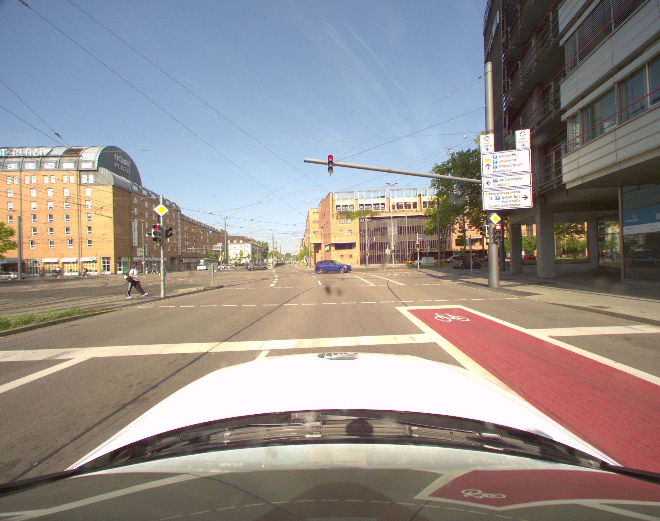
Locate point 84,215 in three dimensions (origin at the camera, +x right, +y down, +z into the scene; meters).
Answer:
(-54.02, -9.18, 53.27)

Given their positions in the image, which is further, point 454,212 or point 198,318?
point 454,212

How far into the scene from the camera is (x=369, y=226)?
216ft

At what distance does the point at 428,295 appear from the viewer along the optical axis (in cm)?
1033

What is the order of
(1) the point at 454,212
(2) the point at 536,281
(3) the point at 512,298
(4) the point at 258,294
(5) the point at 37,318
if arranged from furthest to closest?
(1) the point at 454,212 → (2) the point at 536,281 → (4) the point at 258,294 → (3) the point at 512,298 → (5) the point at 37,318

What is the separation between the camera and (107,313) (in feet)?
24.1

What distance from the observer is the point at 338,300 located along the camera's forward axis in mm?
9428

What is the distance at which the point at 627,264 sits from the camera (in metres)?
10.5

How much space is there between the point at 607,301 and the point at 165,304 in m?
14.5

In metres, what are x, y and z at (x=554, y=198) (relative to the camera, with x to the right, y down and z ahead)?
(12.36, -3.34, 13.90)

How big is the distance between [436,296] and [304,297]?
5426 millimetres

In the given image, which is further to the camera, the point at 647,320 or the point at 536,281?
the point at 536,281

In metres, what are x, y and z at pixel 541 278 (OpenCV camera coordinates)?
(12.42, 1.13, 14.79)

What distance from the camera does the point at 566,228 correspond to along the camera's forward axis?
162ft

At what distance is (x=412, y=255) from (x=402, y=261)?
14.0 m

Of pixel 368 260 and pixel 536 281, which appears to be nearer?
pixel 536 281

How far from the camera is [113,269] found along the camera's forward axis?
53.4 meters

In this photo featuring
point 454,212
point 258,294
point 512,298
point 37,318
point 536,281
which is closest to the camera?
point 37,318

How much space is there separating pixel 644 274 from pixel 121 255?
76.1 m

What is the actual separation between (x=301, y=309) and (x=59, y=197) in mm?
75261

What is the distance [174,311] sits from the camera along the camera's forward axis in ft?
24.8

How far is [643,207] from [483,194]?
5575 millimetres

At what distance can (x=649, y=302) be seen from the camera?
7013mm
